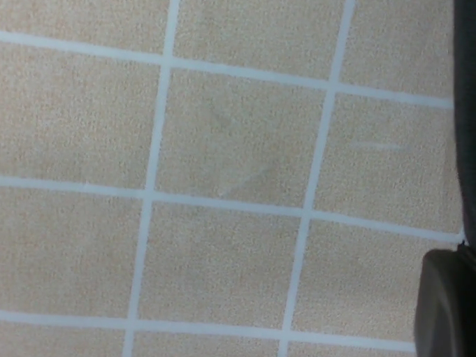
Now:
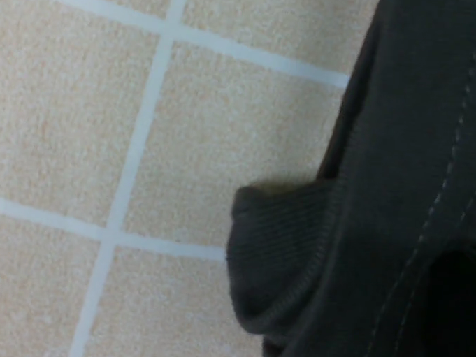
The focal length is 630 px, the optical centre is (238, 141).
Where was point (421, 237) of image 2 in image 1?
moved
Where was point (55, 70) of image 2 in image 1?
out of view
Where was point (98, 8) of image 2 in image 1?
out of view
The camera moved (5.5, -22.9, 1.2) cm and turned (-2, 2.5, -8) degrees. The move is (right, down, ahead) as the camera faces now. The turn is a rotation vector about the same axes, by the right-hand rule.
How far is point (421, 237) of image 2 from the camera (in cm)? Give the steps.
Match in image 1: it moved, so can't triangulate
Depth ≈ 10.9 cm
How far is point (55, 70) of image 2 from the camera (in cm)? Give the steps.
Match in image 1: out of view, so can't triangulate
Depth ≈ 11.2 cm
